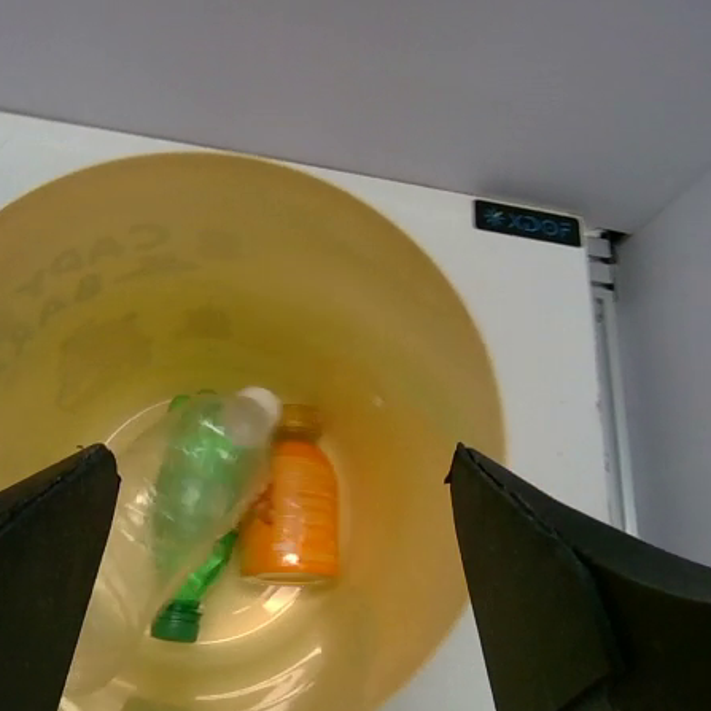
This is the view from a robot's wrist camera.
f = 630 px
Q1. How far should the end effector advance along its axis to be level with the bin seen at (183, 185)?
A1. Something like 6.4 inches.

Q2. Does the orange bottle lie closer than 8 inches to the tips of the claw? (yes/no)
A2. No.

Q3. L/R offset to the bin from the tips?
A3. About 2.0 inches to the left, I think.

